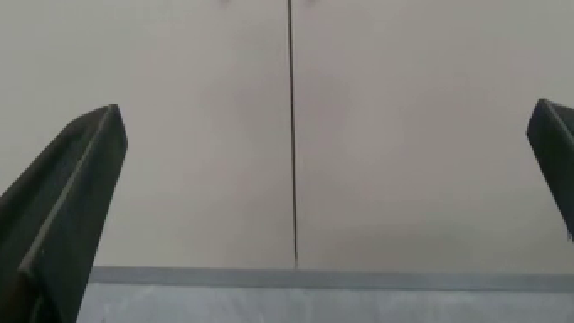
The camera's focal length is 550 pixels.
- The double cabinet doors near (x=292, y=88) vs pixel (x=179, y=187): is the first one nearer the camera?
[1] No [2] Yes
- [2]
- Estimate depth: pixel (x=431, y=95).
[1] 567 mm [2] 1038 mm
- [1]
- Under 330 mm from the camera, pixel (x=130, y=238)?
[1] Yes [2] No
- [2]
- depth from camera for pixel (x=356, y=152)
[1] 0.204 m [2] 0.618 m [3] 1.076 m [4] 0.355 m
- [2]
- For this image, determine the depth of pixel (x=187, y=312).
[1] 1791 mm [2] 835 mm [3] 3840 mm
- [2]
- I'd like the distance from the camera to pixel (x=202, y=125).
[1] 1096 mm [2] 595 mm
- [2]
